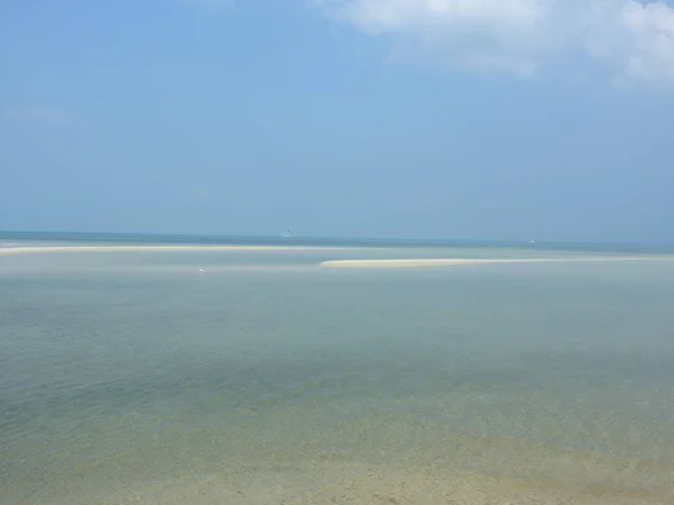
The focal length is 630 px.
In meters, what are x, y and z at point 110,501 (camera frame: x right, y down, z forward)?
(-2.55, 2.82, 7.18)

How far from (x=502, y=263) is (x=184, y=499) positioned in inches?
2333

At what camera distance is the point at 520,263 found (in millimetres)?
64584

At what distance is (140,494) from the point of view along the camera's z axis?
739 centimetres

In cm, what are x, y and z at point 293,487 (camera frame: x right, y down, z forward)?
(-52, 283, 760)

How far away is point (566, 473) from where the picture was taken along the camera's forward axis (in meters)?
8.06

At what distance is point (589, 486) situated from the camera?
7680 mm

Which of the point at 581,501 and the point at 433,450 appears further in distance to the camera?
the point at 433,450

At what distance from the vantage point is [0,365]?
13.9 meters

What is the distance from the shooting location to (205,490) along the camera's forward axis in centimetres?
753

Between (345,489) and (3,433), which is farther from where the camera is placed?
(3,433)

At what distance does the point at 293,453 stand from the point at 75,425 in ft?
11.9

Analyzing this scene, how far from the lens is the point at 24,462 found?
8322 mm

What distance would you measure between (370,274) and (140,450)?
123ft

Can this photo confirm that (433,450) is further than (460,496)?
Yes

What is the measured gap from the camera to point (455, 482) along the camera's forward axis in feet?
25.5

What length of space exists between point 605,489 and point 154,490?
542cm

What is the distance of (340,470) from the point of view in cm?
816

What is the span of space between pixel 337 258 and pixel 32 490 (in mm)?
64973

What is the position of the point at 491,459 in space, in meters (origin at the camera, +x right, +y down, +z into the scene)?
(2.10, 2.83, 8.56)

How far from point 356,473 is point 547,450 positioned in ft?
9.43
